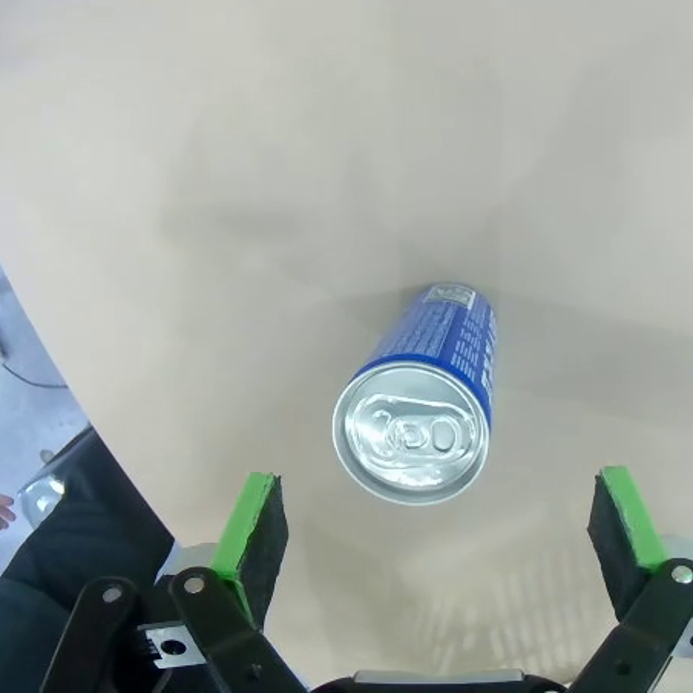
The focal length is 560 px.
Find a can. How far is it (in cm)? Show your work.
Pixel: (414, 410)
Edge pixels: (345, 389), (491, 397)
Span in the image = √((491 − 345)² + (397 − 389)²) = 146 px
Actual span ≈ 4.7 cm
Depth = focal length × actual span ÷ span in the image = 560 × 4.7 ÷ 146 = 18.0 cm
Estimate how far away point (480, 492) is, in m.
0.326
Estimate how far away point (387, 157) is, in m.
0.282
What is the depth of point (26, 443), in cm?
155.5
